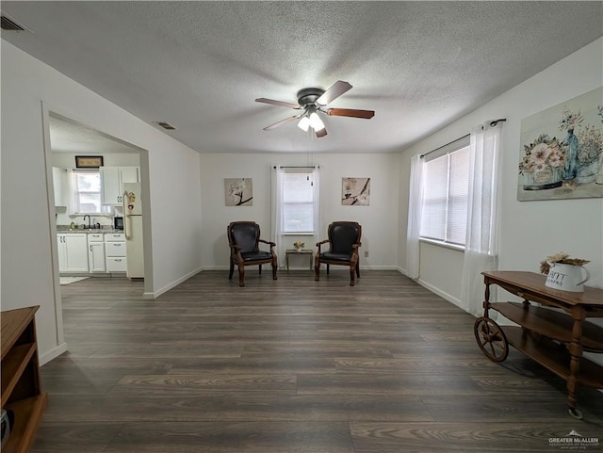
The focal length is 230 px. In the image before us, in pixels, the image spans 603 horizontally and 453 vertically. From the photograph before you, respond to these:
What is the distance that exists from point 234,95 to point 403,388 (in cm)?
284

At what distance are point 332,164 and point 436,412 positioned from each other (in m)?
4.12

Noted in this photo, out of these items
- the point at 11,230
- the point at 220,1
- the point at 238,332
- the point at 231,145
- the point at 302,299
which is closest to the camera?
the point at 220,1

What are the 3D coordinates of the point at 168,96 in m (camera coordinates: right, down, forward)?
(-1.34, -1.31, 2.33)

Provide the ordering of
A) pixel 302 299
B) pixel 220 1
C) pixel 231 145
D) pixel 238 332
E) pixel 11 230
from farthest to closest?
pixel 231 145 → pixel 302 299 → pixel 238 332 → pixel 11 230 → pixel 220 1

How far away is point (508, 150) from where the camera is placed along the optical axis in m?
2.26

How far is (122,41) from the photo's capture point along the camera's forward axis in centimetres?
158

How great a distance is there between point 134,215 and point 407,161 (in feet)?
16.4

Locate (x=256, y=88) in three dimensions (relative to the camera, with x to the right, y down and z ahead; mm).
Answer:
(-418, -1293, 2160)

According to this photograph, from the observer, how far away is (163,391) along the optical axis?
1531 millimetres

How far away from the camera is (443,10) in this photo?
1.33m

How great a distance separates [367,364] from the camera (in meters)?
1.81

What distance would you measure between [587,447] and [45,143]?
3969 millimetres

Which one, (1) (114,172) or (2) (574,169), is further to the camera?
(1) (114,172)

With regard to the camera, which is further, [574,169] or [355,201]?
[355,201]

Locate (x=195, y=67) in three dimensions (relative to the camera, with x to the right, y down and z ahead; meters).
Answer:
(-0.85, -1.28, 1.86)

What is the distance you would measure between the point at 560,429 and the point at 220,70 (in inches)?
127

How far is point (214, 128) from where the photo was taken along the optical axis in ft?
10.6

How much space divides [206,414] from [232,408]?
14cm

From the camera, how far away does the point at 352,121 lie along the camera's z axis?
9.68ft

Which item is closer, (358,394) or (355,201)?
(358,394)

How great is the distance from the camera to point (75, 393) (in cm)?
152

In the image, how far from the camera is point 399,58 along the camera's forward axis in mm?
1751
